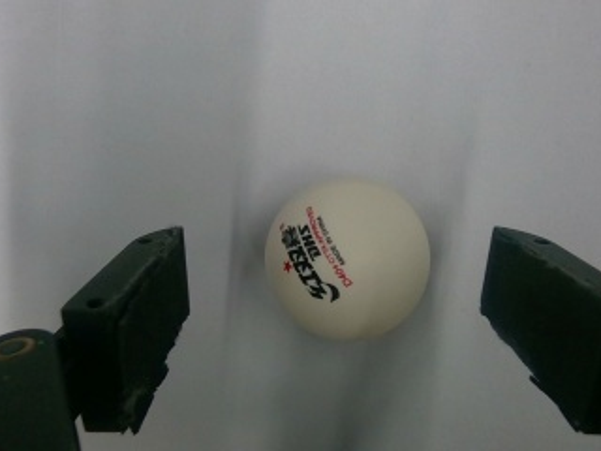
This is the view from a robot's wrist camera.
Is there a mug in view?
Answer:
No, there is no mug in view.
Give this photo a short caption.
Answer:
Printed ball between two gripper fingers
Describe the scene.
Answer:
A white ball with black and red printing rests on a pale, softly creased surface. Dark gripper fingers reach in from the left and right edges, with the ball between them and not touching either one.
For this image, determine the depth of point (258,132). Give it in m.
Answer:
0.125 m
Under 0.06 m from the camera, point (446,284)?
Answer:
Nope
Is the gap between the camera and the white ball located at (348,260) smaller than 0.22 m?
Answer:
Yep
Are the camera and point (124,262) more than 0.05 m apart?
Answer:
Yep
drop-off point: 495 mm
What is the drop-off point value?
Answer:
495 mm
